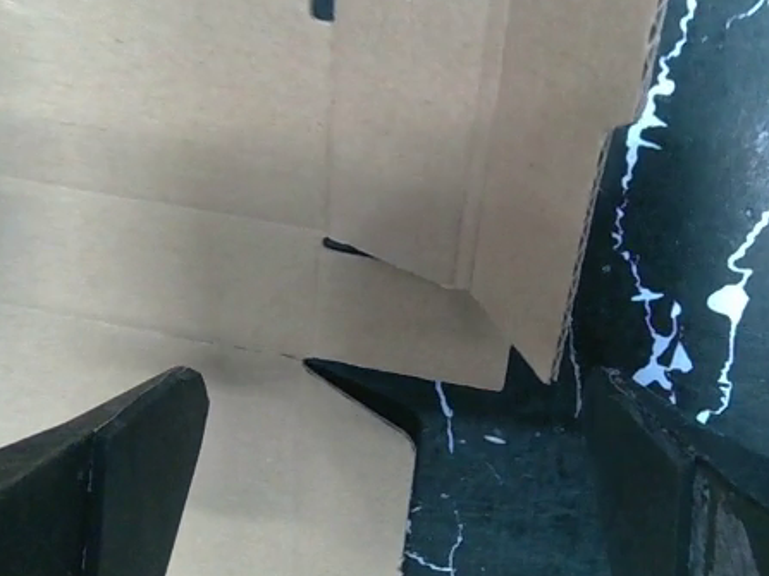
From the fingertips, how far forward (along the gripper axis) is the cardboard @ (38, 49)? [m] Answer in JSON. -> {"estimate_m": 0.042}
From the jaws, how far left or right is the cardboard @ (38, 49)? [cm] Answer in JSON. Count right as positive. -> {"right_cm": -6.4}
